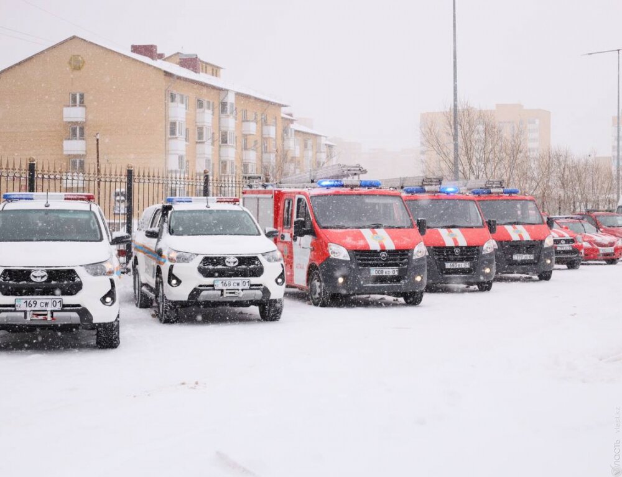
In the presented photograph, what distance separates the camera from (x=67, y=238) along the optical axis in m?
10.7

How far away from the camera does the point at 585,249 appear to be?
27.5 meters

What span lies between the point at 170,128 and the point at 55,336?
5079 cm

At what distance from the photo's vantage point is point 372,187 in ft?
53.3

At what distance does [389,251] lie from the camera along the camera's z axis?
582 inches

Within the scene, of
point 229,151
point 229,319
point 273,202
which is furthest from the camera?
point 229,151

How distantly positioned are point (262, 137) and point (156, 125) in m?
19.7

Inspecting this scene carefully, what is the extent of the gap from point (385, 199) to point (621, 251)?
1408cm

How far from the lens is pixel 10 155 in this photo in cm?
6225

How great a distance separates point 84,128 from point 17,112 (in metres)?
5.05

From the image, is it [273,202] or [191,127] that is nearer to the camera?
[273,202]

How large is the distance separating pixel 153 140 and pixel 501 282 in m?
41.9

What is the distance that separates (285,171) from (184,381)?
5463 centimetres

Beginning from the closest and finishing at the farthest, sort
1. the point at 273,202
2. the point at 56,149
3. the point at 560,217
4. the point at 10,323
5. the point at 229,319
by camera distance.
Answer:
the point at 10,323 → the point at 229,319 → the point at 273,202 → the point at 560,217 → the point at 56,149

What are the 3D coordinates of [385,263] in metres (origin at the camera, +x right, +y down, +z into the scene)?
(1.22, 0.40, 14.75)

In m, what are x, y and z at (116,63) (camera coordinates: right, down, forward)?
(-12.81, -11.58, 59.09)

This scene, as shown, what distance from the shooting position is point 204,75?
69.7 meters

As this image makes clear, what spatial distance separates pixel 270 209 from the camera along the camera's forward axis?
1805 centimetres

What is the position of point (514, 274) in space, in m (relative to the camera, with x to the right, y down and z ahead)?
(5.42, 0.97, 23.86)

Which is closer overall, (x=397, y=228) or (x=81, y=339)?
(x=81, y=339)

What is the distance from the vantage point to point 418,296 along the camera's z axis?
15.3 meters

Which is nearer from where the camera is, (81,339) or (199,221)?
(81,339)

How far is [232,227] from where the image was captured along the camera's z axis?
44.8 ft
